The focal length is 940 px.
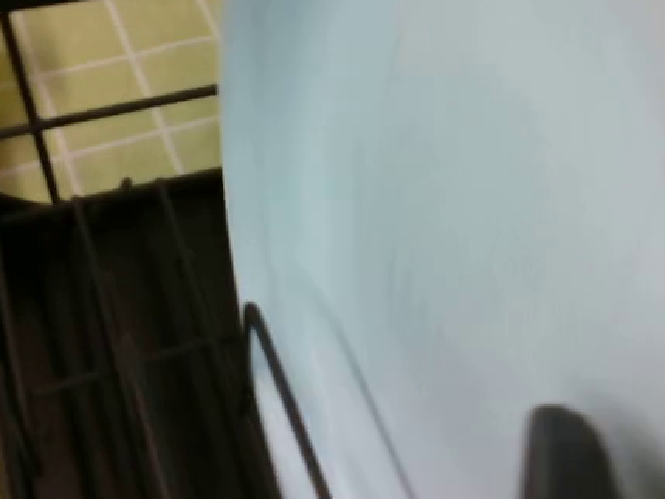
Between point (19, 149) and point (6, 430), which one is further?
point (19, 149)

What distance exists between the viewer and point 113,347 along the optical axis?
297 mm

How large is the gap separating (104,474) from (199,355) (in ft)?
0.152

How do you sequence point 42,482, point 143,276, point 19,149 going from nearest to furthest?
1. point 42,482
2. point 143,276
3. point 19,149

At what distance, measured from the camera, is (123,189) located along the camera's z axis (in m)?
0.335

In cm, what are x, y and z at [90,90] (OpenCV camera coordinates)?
(-10.1, -6.7, 39.3)

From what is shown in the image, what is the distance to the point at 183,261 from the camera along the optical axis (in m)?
0.317

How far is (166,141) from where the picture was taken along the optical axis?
37.5 centimetres

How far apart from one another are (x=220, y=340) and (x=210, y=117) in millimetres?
116

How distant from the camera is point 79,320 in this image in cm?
30.7

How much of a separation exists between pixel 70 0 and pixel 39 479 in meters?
0.139

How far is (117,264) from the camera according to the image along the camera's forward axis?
324 millimetres

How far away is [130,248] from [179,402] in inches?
2.52

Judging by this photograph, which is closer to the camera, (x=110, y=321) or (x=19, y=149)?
(x=110, y=321)

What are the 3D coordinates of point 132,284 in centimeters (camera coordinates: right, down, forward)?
(-6.7, 1.2, 31.5)

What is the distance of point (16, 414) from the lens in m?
0.293

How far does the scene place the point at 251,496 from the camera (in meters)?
0.280

